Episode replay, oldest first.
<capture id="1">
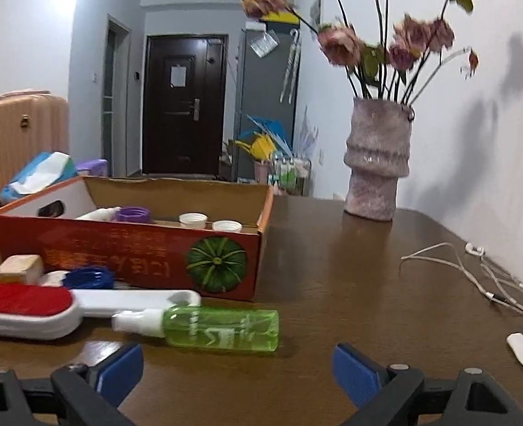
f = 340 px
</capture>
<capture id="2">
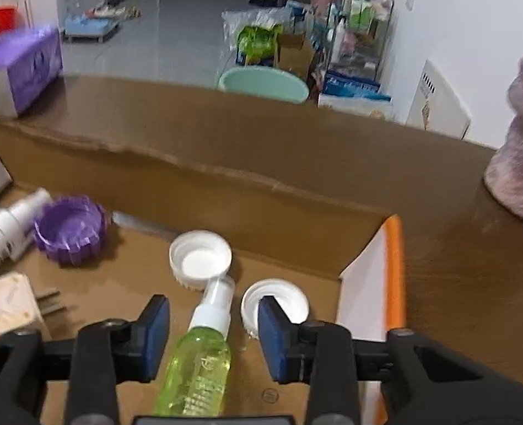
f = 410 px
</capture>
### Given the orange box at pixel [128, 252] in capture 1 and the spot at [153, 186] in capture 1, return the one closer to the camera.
The orange box at pixel [128, 252] in capture 1.

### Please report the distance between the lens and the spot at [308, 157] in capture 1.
About 95.0 inches.

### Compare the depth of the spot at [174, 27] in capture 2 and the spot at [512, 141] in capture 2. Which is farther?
The spot at [174, 27] in capture 2.

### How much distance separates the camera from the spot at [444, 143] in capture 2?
About 18.9 inches.

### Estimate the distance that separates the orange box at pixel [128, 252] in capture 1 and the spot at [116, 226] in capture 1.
About 1.1 inches.

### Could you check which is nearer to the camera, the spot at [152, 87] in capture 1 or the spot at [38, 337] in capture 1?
The spot at [38, 337] in capture 1.

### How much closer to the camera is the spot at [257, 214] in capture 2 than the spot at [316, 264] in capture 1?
6.3 inches.

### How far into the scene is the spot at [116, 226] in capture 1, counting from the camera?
About 12.3 inches.

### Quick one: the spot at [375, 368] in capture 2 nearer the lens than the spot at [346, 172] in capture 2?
Yes.

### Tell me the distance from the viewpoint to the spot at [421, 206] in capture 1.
About 32.8 inches.

